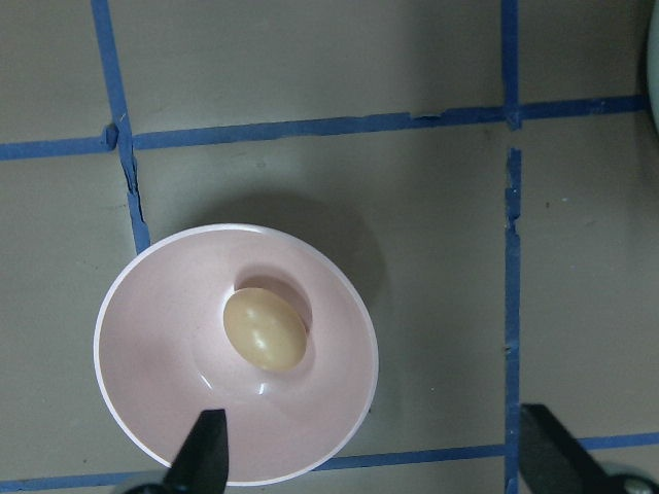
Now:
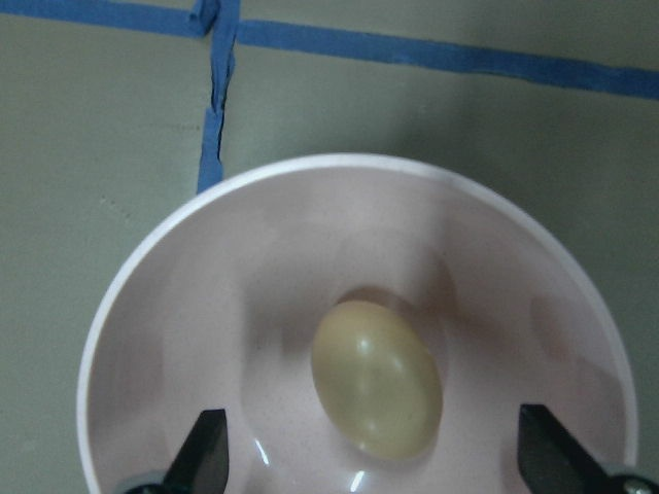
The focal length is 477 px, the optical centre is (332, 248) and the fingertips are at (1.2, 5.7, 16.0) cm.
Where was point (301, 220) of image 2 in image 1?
[199, 257]
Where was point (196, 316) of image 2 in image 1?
[150, 319]
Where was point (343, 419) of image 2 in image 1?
[250, 355]
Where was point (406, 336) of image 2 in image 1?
[275, 304]
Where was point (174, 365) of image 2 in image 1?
[147, 348]
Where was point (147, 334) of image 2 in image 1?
[126, 335]
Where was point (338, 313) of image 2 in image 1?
[232, 300]
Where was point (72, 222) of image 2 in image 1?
[62, 280]
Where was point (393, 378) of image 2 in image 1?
[273, 328]
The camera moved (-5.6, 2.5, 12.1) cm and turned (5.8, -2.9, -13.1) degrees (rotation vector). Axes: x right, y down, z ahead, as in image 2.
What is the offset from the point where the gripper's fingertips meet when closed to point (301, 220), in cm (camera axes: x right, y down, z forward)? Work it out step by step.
Same point in image 1: (199, 257)
Lens distortion: small
Without the rotation = (199, 257) rotated by (-5.8, 2.9, 13.1) degrees = (220, 277)
Disparity in x = 220 - 301 = -81 px
Pixels from centre = 220 - 332 = -112 px
Depth = (focal length * move right - pixels from centre * move ahead) / disparity = (477 * (-5.6) - (-112) * 12.1) / (-81) = (-2671.2 - (-1355.2)) / (-81) = -1316 / (-81) = 16.2 cm
Right of the camera = (x - centre x) * depth / focal length = (301 - 332) * 16.2 / 477 = -1.1 cm
Down from the camera = (y - centre y) * depth / focal length = (220 - 248) * 16.2 / 477 = -1.0 cm
Offset = (right, down, depth) - fingertips = (-1.1, -1.0, 16.2) - (1.2, 5.7, 16.0) = (-2.3, -6.7, 0.2) cm
Between the fingers? no
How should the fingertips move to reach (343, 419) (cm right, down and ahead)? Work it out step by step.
Same point in image 1: (250, 355)
Lens distortion: small
Without the rotation = (250, 355) rotated by (-5.8, 2.9, 13.1) degrees = (245, 386)
Disparity in x = 245 - 343 = -98 px
Pixels from centre = 245 - 332 = -87 px
Depth = (focal length * move right - pixels from centre * move ahead) / disparity = (477 * (-5.6) - (-87) * 12.1) / (-98) = (-2671.2 - (-1052.7)) / (-98) = -1618.5 / (-98) = 16.5 cm
Right of the camera = (x - centre x) * depth / focal length = (343 - 332) * 16.5 / 477 = 0.4 cm
Down from the camera = (y - centre y) * depth / focal length = (419 - 248) * 16.5 / 477 = 5.9 cm
Offset = (right, down, depth) - fingertips = (0.4, 5.9, 16.5) - (1.2, 5.7, 16.0) = (-0.8, 0.2, 0.5) cm
Between the fingers? yes
